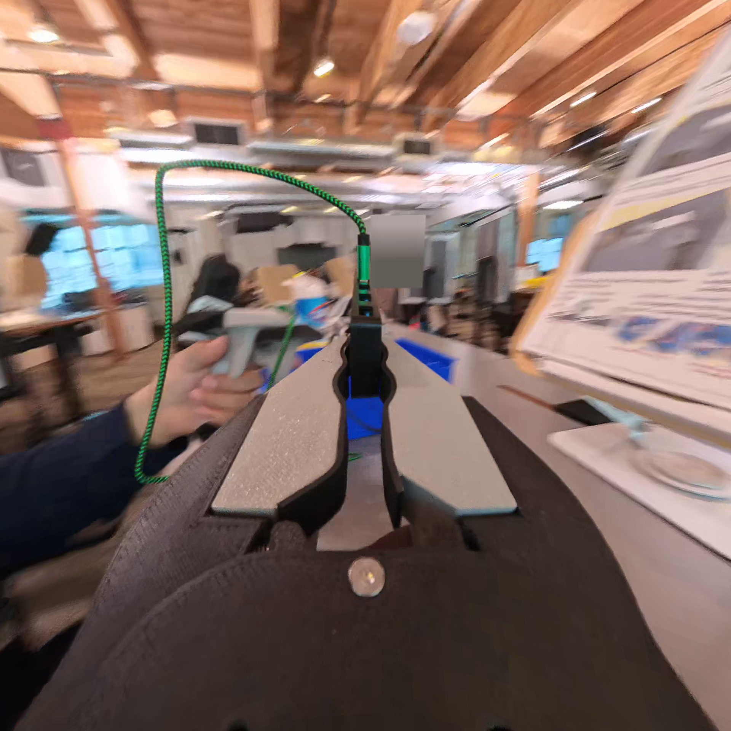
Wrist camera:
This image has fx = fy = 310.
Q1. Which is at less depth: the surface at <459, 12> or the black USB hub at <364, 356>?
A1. the black USB hub at <364, 356>

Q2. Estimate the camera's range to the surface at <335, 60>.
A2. 3.59 m

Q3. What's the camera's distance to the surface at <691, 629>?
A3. 0.20 m

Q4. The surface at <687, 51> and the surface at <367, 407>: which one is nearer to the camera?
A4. the surface at <367, 407>

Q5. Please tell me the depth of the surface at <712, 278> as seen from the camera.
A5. 0.26 m

